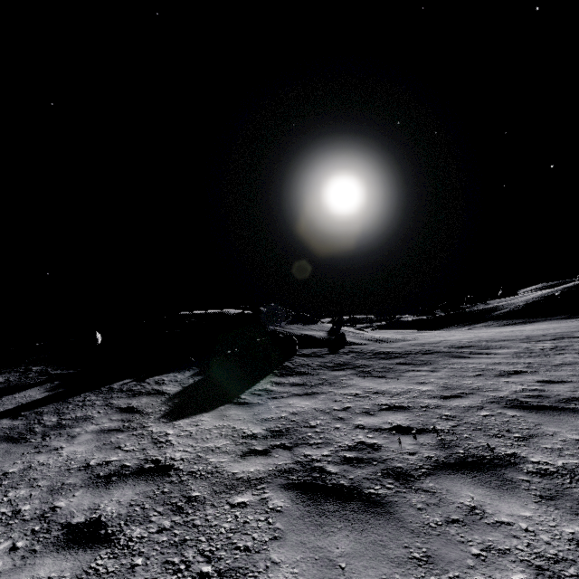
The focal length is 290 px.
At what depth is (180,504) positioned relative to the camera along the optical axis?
3133mm

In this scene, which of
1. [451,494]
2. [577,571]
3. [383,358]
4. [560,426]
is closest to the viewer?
[577,571]

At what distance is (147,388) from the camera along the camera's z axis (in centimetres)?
801

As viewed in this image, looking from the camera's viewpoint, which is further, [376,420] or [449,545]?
[376,420]

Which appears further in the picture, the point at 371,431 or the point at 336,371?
the point at 336,371

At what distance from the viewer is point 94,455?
4.39 metres

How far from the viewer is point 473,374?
757 cm

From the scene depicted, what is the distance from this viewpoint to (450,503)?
2.76 meters

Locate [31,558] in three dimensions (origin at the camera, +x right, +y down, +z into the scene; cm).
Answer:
(-228, 237, 255)

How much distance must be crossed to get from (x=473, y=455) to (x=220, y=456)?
332 cm

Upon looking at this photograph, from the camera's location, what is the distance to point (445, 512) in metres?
2.65

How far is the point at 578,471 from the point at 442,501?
5.20ft

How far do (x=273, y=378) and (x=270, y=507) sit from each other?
19.5ft

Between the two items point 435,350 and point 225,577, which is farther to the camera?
point 435,350

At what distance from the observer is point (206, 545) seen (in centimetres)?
252

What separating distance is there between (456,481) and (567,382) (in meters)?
4.98

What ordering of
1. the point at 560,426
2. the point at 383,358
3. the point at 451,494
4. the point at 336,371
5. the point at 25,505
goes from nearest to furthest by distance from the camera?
the point at 451,494
the point at 25,505
the point at 560,426
the point at 336,371
the point at 383,358

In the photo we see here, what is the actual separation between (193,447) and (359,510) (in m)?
2.77

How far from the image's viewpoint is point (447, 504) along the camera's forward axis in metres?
2.75

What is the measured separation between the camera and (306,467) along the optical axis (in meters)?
3.68

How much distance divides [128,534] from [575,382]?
8.12 metres

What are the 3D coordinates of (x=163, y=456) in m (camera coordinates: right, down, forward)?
(-1.84, 2.43, 4.22)

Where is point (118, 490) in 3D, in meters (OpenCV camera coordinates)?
(-2.04, 2.39, 3.44)
